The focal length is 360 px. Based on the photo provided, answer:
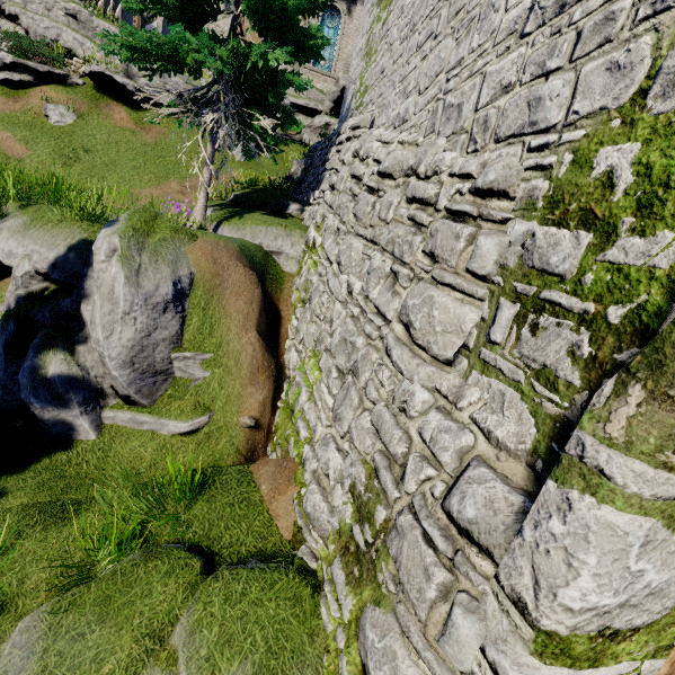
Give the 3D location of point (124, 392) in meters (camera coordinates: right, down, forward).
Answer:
(-3.17, 0.82, 5.41)

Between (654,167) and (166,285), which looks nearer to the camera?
(654,167)

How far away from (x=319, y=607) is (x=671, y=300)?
11.6 ft

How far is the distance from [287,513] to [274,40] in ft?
33.2

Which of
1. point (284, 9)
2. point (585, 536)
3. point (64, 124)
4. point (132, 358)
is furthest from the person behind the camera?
point (64, 124)

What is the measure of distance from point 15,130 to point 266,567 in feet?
61.7

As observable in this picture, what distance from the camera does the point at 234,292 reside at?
630cm

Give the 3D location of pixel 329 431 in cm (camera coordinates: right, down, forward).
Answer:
(-10, 114, 444)

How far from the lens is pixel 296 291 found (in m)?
7.79

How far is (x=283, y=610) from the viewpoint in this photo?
3.39 metres

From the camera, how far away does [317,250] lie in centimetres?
767

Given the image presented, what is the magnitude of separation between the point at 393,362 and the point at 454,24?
4.52 metres

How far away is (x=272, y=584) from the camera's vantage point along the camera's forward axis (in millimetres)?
3549

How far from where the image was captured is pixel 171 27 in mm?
6459

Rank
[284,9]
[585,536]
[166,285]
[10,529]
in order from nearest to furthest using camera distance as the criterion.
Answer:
1. [585,536]
2. [10,529]
3. [166,285]
4. [284,9]

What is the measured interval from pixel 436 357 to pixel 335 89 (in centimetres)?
2391

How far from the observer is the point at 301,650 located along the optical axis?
3252mm

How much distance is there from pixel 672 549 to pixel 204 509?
14.2ft

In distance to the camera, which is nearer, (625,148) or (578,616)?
(578,616)

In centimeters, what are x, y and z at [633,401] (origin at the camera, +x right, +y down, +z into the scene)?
(125, 27, 152)

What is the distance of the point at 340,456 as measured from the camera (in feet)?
13.1

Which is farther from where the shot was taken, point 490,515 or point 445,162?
point 445,162

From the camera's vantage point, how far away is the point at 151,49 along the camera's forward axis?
7742 millimetres
